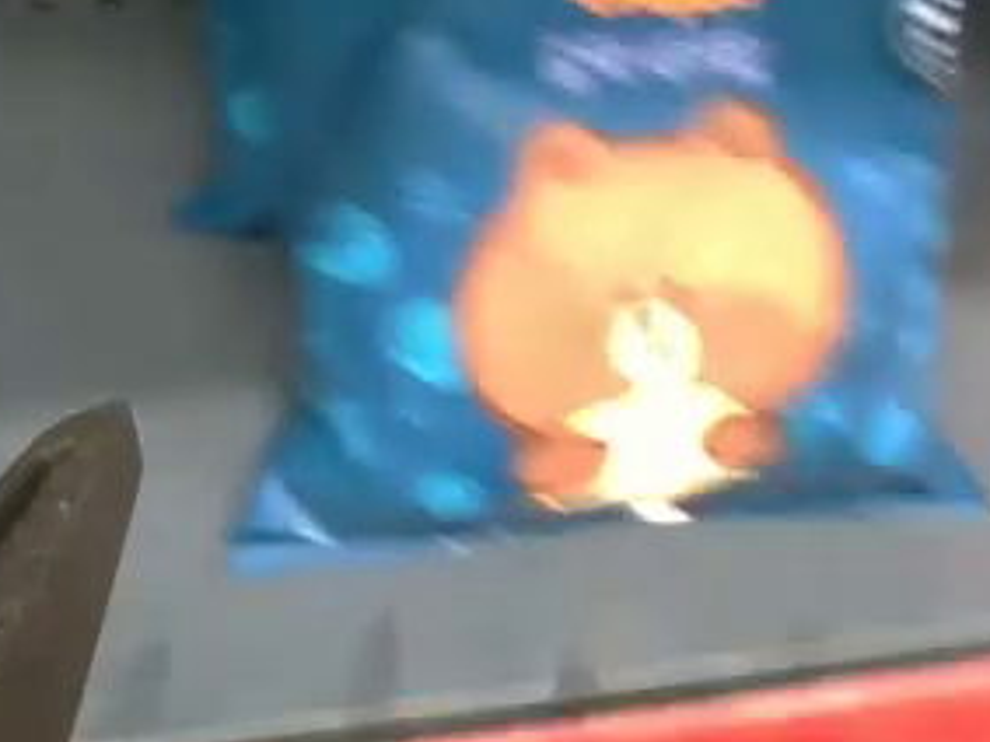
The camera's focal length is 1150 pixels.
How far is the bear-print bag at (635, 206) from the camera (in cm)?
25.8
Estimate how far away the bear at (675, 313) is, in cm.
25.8
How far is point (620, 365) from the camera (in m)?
0.26
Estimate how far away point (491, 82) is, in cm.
23.0
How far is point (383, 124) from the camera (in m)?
0.24
